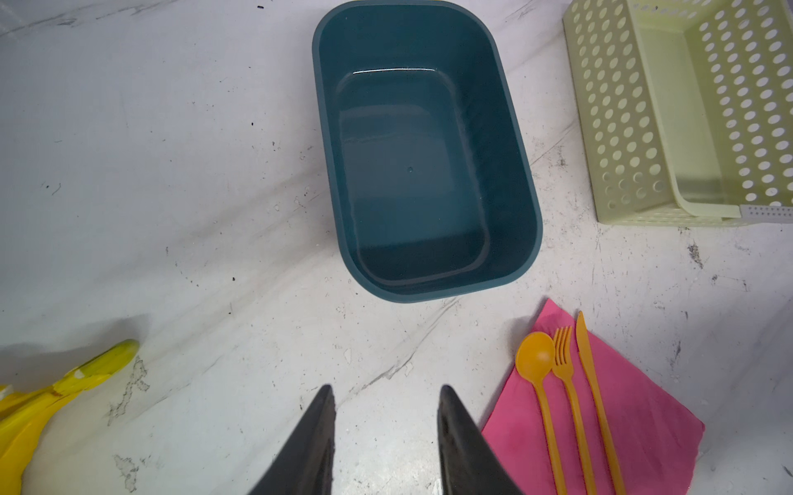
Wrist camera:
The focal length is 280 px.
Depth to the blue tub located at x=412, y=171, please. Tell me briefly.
Close to 285 millimeters.
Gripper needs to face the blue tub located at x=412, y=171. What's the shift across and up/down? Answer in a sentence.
Correction is 27 millimeters right and 21 millimeters up.
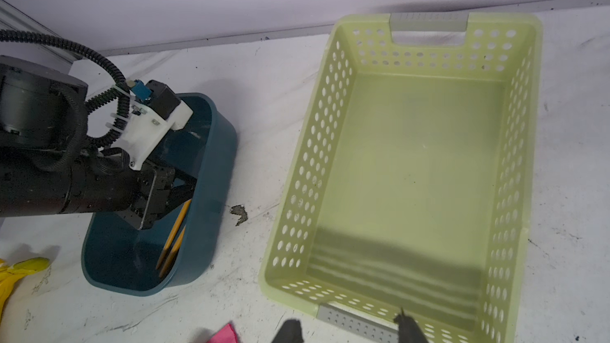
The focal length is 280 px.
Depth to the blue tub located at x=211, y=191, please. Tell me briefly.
Close to 357 millimeters.
